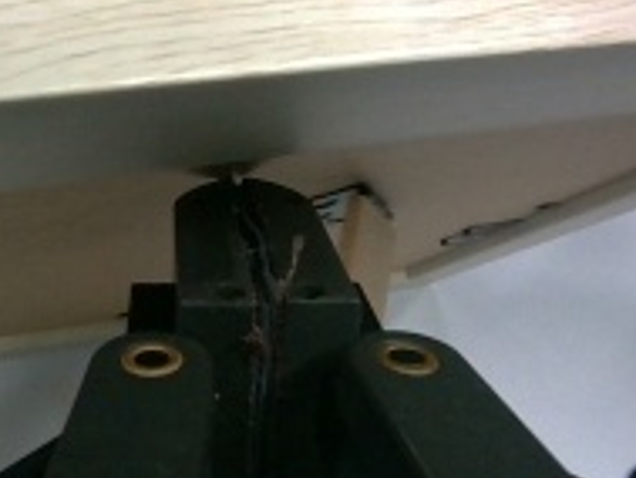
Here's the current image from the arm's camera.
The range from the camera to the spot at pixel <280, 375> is 83 mm.
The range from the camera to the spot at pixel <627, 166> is 210 mm.
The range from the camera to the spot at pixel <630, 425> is 277 mm.
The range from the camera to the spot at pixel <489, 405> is 71 mm.
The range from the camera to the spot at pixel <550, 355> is 287 mm.
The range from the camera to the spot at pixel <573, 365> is 287 mm.
